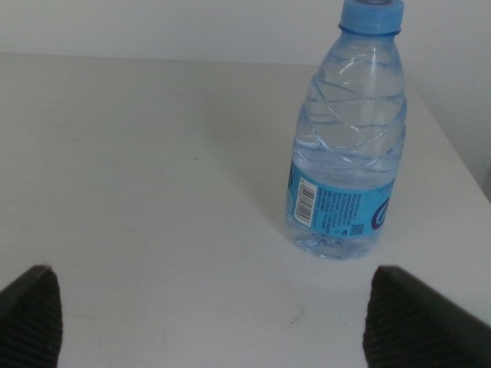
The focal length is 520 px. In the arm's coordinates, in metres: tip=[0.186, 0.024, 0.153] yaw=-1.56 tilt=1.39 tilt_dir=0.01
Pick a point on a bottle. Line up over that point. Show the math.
Bottle: pixel (351, 126)
Spot straight below the gripper: below the image
Offset right in the image ≈ 0.085 m
Offset up in the image ≈ 0.178 m
Image right, in the arm's axes = (cos(yaw), sin(yaw)) = (cos(-1.56), sin(-1.56)) = (0.011, -1.000)
Image up, in the arm's axes = (-sin(yaw), cos(yaw)) = (1.000, 0.011)
Move = offset right × image right + offset up × image up = 0.085 × (0.011, -1.000) + 0.178 × (1.000, 0.011) = (0.179, -0.083) m
New position = tip + move = (0.186, 0.024) + (0.179, -0.083) = (0.365, -0.059) m
Length of the move = √(0.179² + (-0.083)²) = 0.197 m
Lined up to begin with (within 0.02 m)? 0.197 ≥ 0.02, so no
